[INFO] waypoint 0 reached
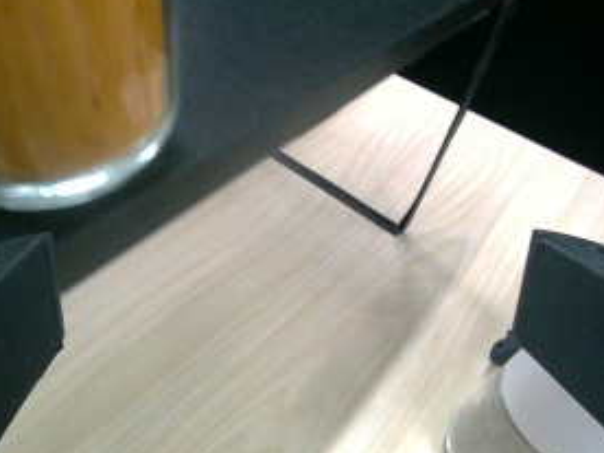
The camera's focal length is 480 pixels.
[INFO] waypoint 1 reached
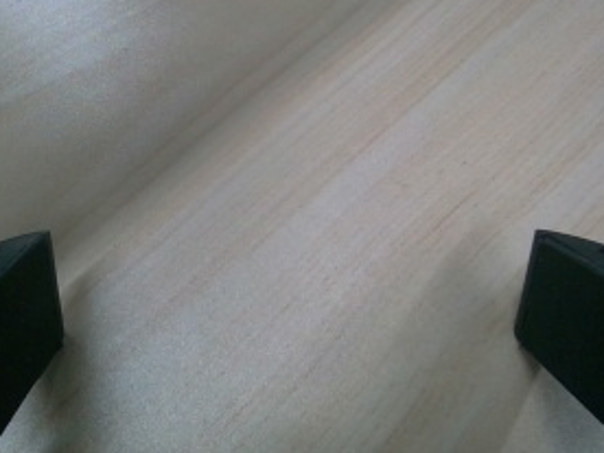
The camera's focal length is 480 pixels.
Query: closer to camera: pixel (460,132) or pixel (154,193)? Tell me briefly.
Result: Pixel (154,193), it seems.
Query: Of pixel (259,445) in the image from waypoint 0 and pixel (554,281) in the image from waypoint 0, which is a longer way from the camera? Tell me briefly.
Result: Pixel (259,445) in the image from waypoint 0 is deeper.
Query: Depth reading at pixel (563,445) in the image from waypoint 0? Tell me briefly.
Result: Roughly 20.4 cm from the viewpoint.
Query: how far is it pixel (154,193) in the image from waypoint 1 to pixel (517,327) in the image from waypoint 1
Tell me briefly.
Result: approx 9.6 cm
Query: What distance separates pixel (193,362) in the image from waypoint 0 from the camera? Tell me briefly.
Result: I'd estimate 28.3 cm.
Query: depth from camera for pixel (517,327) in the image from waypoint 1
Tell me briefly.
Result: Its depth is about 10.8 cm.
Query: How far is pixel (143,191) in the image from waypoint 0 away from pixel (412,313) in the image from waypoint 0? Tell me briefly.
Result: About 24.8 cm.
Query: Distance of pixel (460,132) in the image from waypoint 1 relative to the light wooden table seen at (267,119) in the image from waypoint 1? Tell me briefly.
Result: Roughly 6.0 cm.
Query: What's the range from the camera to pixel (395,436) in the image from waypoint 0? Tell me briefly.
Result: Depth: 27.7 cm.
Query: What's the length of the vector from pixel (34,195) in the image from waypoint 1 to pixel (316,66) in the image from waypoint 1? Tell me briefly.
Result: Somewhere around 9.6 cm.
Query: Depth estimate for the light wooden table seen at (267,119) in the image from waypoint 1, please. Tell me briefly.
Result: About 14.6 cm from the camera.
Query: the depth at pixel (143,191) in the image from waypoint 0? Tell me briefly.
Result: Roughly 13.1 cm from the viewpoint.
